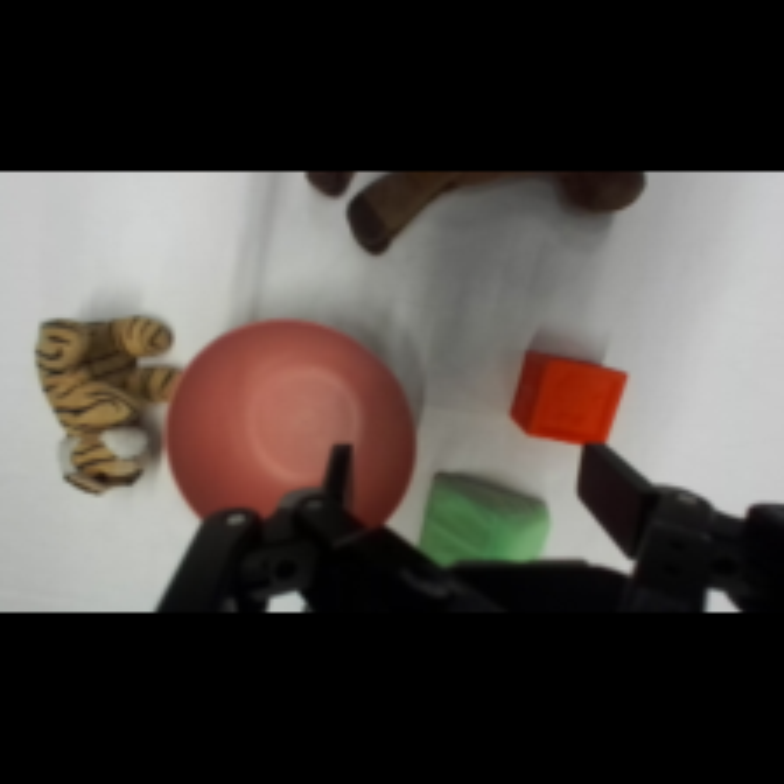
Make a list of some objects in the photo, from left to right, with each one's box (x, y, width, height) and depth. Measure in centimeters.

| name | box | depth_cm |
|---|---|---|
| tiger plush toy | [35, 318, 147, 176] | 30.4 |
| red bowl | [168, 322, 248, 206] | 34.7 |
| brown stuffed animal | [308, 172, 340, 80] | 27.4 |
| green block | [420, 472, 130, 95] | 32.9 |
| orange cube | [511, 354, 115, 90] | 29.7 |

